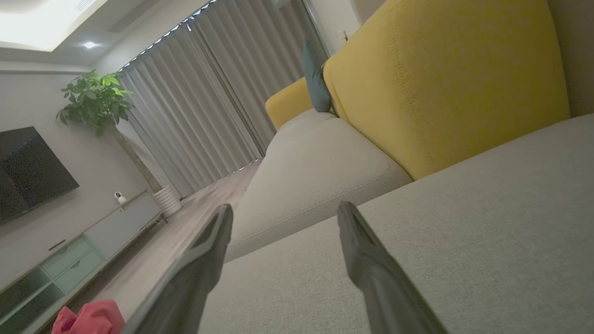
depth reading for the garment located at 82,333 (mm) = 344
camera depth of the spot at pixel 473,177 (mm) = 386
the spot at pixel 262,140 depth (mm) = 3920
